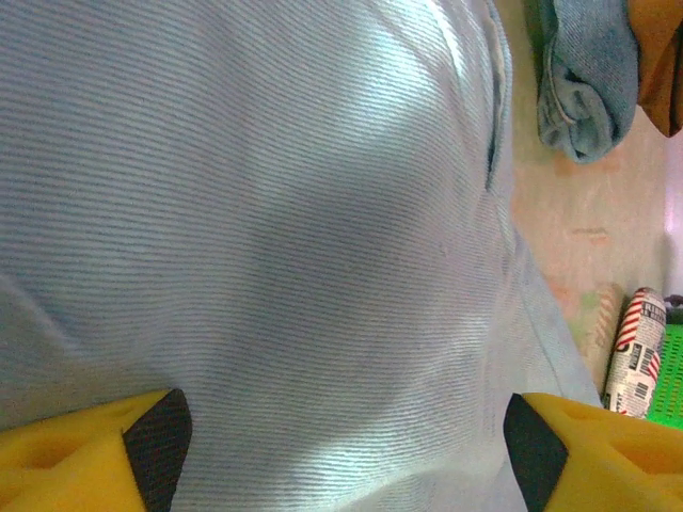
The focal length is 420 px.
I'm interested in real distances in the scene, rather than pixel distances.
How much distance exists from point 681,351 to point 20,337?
29.51 inches

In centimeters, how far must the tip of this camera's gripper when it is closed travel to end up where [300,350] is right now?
1.8

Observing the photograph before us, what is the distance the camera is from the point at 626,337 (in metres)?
0.436

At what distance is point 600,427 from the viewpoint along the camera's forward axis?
73 millimetres

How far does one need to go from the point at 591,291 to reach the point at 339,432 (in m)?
0.323

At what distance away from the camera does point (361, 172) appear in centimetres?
11.5

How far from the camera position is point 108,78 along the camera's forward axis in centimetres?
7.5

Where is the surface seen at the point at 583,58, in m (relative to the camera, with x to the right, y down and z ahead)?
(0.112, -0.091, 0.192)

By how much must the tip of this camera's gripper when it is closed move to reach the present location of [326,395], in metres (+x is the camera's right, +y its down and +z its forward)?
(-0.005, 0.008, 0.017)

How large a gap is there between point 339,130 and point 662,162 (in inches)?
21.82

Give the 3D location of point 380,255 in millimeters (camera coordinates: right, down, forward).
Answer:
(11, 0, 120)

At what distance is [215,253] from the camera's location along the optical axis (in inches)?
3.70

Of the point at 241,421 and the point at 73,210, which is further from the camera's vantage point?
the point at 241,421

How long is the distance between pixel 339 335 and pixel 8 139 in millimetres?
82

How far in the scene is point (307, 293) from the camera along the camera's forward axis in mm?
109

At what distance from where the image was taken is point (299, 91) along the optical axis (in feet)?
0.341

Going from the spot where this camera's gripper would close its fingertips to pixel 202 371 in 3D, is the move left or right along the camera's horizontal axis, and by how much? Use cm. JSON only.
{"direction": "left", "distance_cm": 3.3}

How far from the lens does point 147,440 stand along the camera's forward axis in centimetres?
7.9

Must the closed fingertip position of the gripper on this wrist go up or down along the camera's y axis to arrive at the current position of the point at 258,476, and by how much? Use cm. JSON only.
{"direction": "down", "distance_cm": 2.6}

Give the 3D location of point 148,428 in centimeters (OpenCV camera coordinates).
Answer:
(-3.7, 3.3, 7.9)

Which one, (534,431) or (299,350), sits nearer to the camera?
(534,431)

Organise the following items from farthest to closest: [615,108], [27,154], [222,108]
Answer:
1. [615,108]
2. [222,108]
3. [27,154]

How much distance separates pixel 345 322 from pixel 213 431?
0.138ft

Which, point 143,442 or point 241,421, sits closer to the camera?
point 143,442

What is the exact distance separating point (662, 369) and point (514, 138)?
555 millimetres

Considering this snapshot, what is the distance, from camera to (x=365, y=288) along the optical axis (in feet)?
0.387

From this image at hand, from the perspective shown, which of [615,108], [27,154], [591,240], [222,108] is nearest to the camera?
[27,154]
